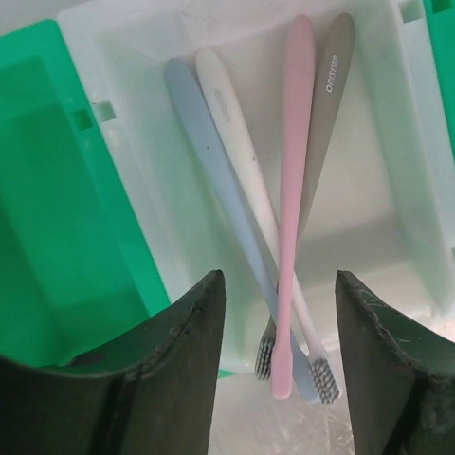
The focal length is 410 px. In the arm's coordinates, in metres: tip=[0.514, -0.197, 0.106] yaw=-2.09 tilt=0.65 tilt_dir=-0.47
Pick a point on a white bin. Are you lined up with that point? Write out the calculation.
White bin: pixel (374, 190)
Spot straight below the gripper: (284, 248)
Offset right in the image ≈ 0.048 m
Offset up in the image ≈ 0.021 m
Image right, in the arm's axes = (cos(yaw), sin(yaw)) = (cos(-2.09), sin(-2.09)) = (-0.496, -0.868)
Image up, in the arm's axes = (-sin(yaw), cos(yaw)) = (0.868, -0.496)
Move = offset right · image right + offset up · image up = 0.048 · (-0.496, -0.868) + 0.021 · (0.868, -0.496) = (-0.006, -0.052) m
Goal = tip + move = (0.514, -0.197) + (-0.006, -0.052) = (0.508, -0.249) m
Length of the move = √((-0.006)² + (-0.052)²) = 0.052 m
Lined up (within 0.02 m)? 0.052 ≥ 0.02, so no
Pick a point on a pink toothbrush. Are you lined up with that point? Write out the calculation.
Pink toothbrush: pixel (295, 190)
Spot straight below the gripper: (284, 248)
Offset right in the image ≈ 0.005 m
Offset up in the image ≈ 0.026 m
Image right, in the arm's axes = (cos(yaw), sin(yaw)) = (cos(-2.09), sin(-2.09)) = (-0.496, -0.868)
Image up, in the arm's axes = (-sin(yaw), cos(yaw)) = (0.868, -0.496)
Move = offset right · image right + offset up · image up = 0.005 · (-0.496, -0.868) + 0.026 · (0.868, -0.496) = (0.020, -0.017) m
Goal = tip + move = (0.514, -0.197) + (0.020, -0.017) = (0.534, -0.214) m
Length of the move = √(0.020² + (-0.017)²) = 0.026 m
Lined up (within 0.02 m)? 0.026 ≥ 0.02, so no
